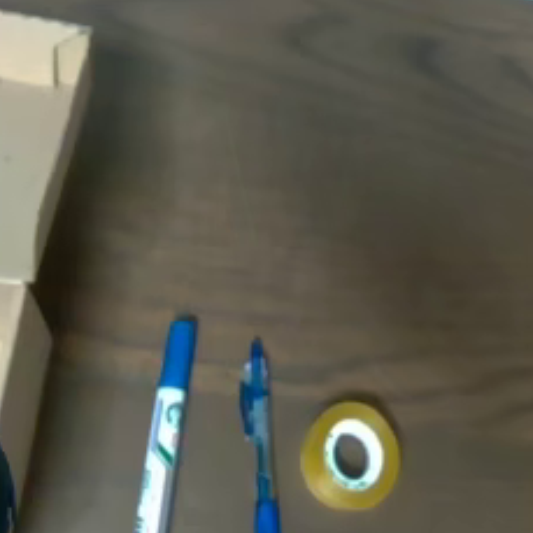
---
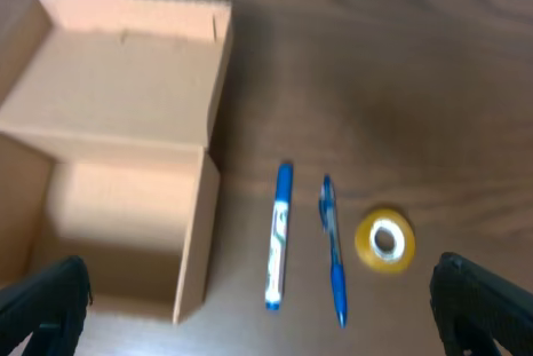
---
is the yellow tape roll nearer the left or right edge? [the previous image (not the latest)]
right
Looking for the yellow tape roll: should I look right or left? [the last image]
right
